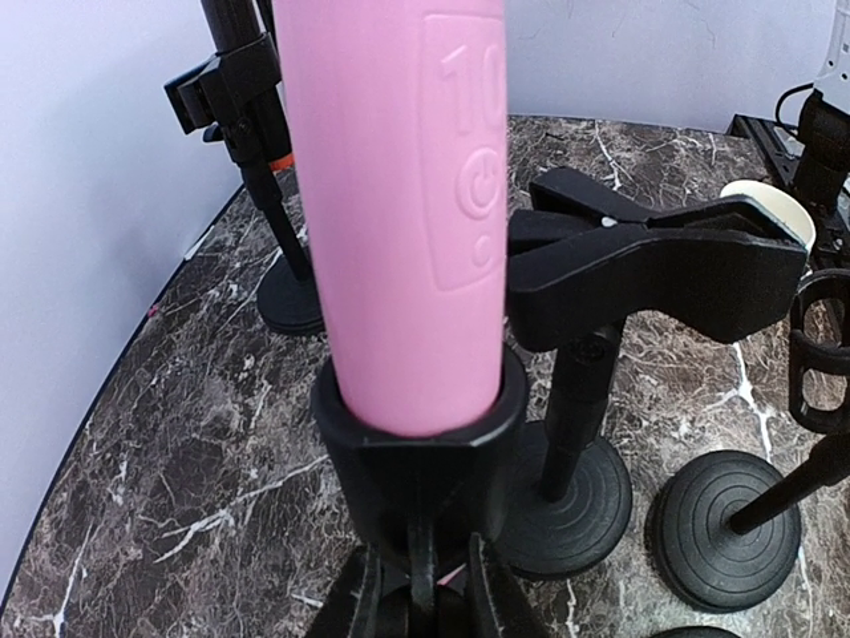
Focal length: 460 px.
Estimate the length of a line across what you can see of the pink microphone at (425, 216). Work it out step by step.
Real size ≈ 3.0 cm
Endpoints: (306, 219), (504, 215)
Size in the image = √((504 − 306)² + (219 − 215)²) = 198 px
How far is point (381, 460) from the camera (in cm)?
7.8
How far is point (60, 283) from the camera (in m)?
0.370
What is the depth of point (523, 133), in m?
0.558
